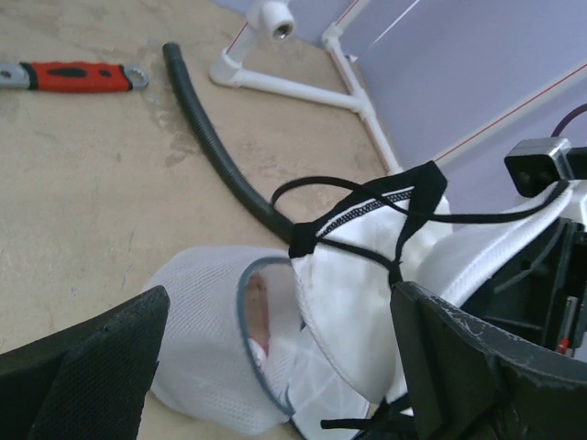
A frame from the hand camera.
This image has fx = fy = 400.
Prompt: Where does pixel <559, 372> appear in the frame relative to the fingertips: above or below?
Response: below

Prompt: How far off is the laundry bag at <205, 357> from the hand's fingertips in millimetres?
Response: 167 mm

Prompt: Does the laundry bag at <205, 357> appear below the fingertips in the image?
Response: yes

